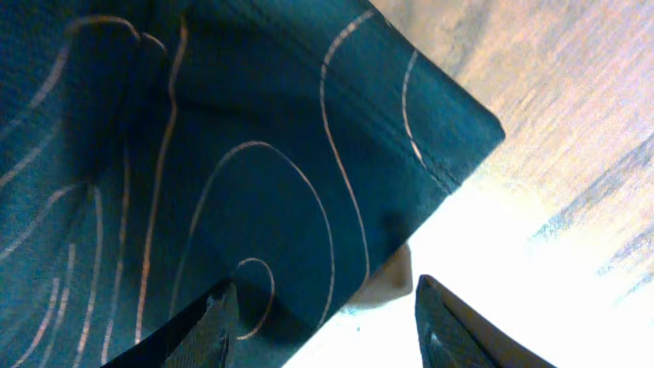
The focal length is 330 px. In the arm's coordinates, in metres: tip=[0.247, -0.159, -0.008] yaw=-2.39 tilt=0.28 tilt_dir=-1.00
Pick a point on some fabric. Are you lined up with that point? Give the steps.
Fabric: at (241, 139)
Where the gripper would land: (322, 299)
Offset right in the image: about -0.021 m
Offset up in the image: about 0.046 m
Image right, in the arm's axes = (cos(yaw), sin(yaw)) = (cos(-2.39), sin(-2.39)) = (-0.731, -0.683)
Image up, in the arm's axes = (-sin(yaw), cos(yaw)) = (0.683, -0.731)
Move = offset right * image right + offset up * image up = -0.021 * (-0.731, -0.683) + 0.046 * (0.683, -0.731) = (0.047, -0.019) m
Goal = tip + move = (0.247, -0.159) + (0.047, -0.019) = (0.294, -0.178) m
Distance to move = sqrt(0.047^2 + (-0.019)^2) = 0.051 m
Lined up (within 0.02 m)? 0.051 >= 0.02, so no
